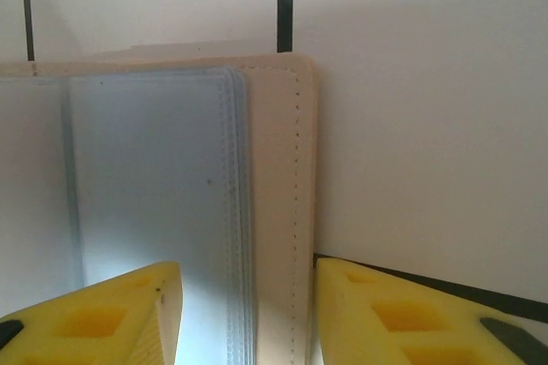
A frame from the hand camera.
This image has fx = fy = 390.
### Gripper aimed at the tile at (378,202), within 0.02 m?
Nope

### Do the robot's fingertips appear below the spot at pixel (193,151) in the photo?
Yep

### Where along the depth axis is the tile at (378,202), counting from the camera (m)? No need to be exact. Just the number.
0.08

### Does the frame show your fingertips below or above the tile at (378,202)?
Below

